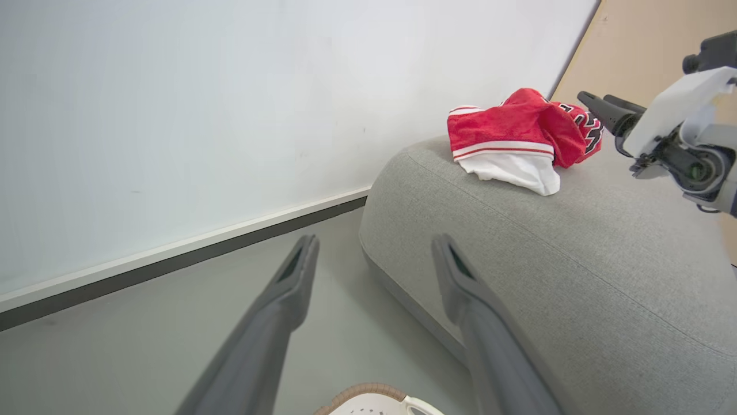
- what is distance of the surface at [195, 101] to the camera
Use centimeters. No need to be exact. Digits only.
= 44
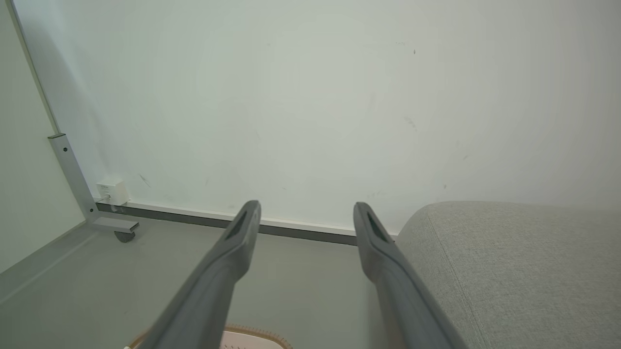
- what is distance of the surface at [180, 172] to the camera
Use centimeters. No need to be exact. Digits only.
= 84
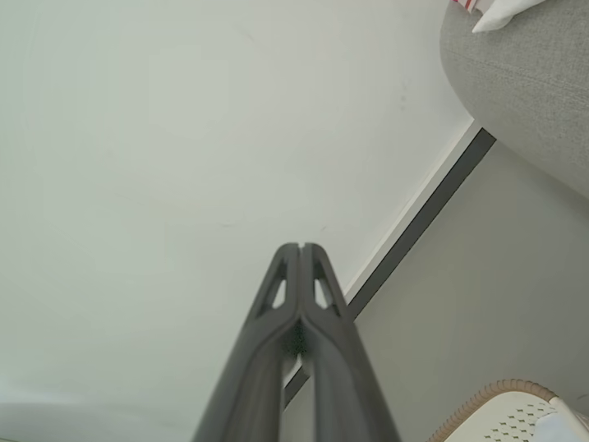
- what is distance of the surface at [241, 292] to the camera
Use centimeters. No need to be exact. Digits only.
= 87
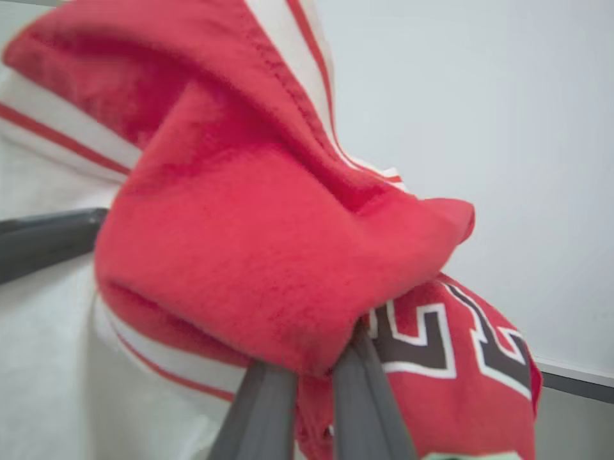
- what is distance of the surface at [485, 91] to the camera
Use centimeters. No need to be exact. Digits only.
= 54
